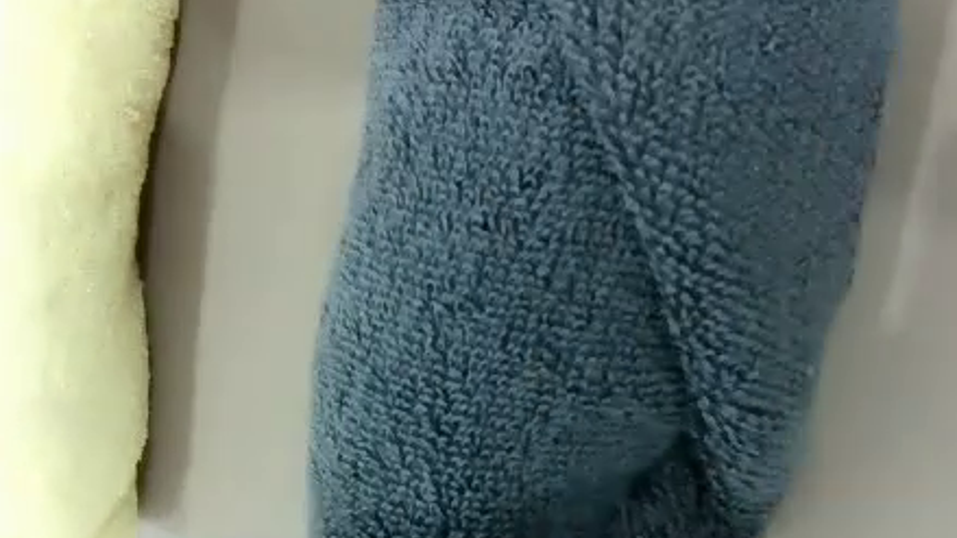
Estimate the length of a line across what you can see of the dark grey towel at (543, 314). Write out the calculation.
Real size: about 7.8 cm
Endpoints: (335, 272), (817, 371)
Size in the image = sqrt((817 - 335)^2 + (371 - 272)^2) = 492 px
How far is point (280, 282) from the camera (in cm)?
22.7
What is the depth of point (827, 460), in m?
0.163
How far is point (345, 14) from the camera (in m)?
0.198
